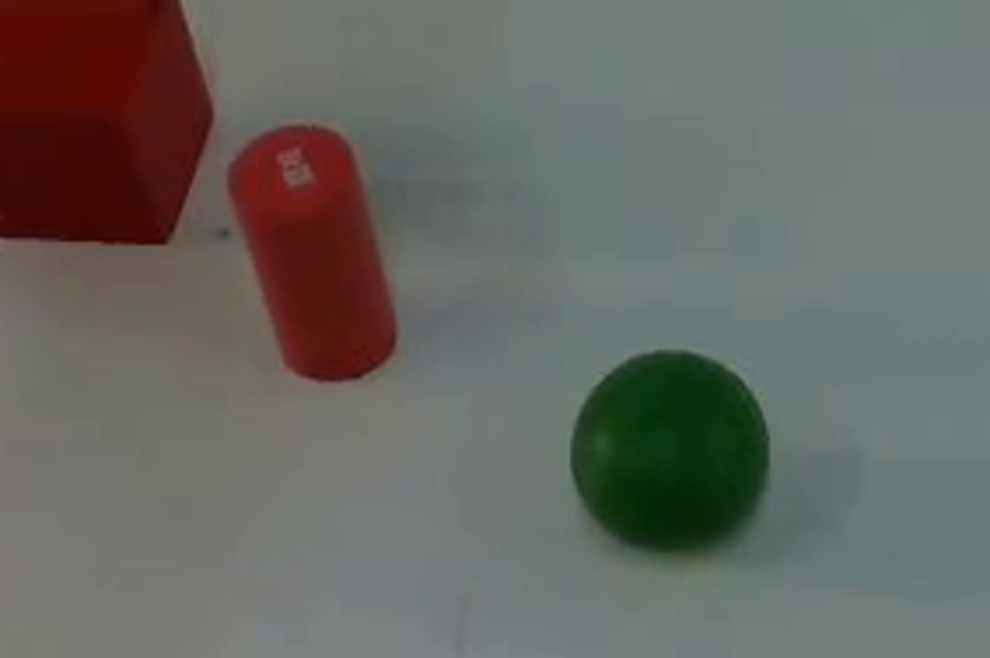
<question>What's the grasp width for the cylinder seen at <313, 246>? A rough figure will do.</question>
<answer>Maybe 1 in.</answer>
<question>Estimate how far from the lens the cube seen at <68, 99> is. A rough figure will do.</question>
<answer>Roughly 20 in.</answer>
<question>What's the distance between the green ball seen at <666, 446> and the cube seen at <68, 99>? A rough figure will do.</question>
<answer>Best guess: 7 in.</answer>
<question>How far does the green ball seen at <666, 446> lie from the point of view of this shot? A rough figure will do.</question>
<answer>The depth is 18 in.</answer>
